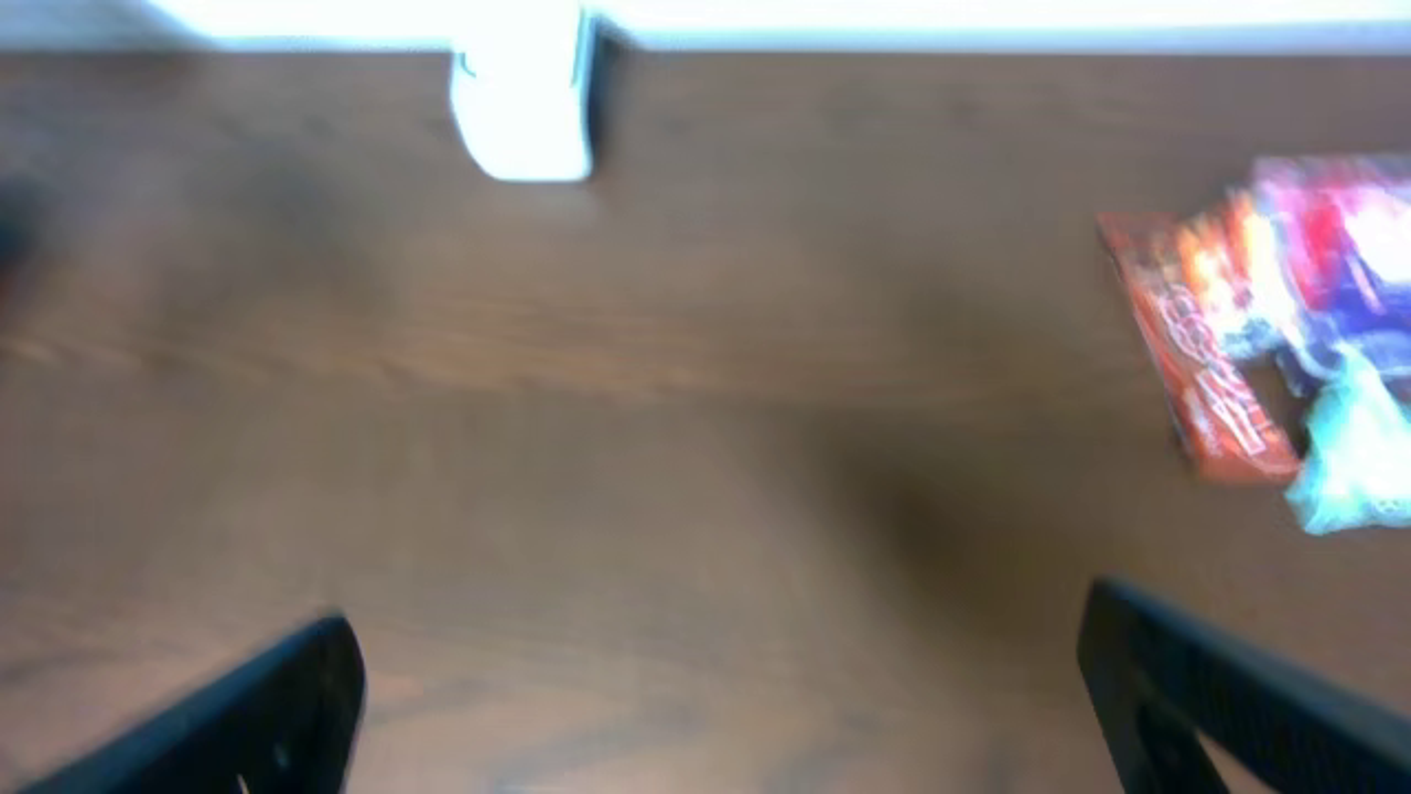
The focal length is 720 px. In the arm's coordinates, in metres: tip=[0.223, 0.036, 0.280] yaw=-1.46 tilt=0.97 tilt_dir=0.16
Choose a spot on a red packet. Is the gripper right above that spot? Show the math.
Red packet: at (1237, 442)
Spot straight below the gripper: (743, 773)
Gap right in the picture: about 0.267 m
Gap up in the picture: about 0.155 m
Picture right, in the arm's axes = (cos(yaw), sin(yaw)) = (cos(-1.46), sin(-1.46)) = (0.111, -0.994)
Picture up, in the arm's axes = (-sin(yaw), cos(yaw)) = (0.994, 0.111)
Move = gap right * picture right + gap up * picture up = 0.267 * (0.111, -0.994) + 0.155 * (0.994, 0.111) = (0.184, -0.248) m
Target = tip + move = (0.223, 0.036) + (0.184, -0.248) = (0.407, -0.212) m
Length of the move = sqrt(0.184^2 + (-0.248)^2) = 0.309 m
Lined up (within 0.02 m)? 0.309 >= 0.02, so no
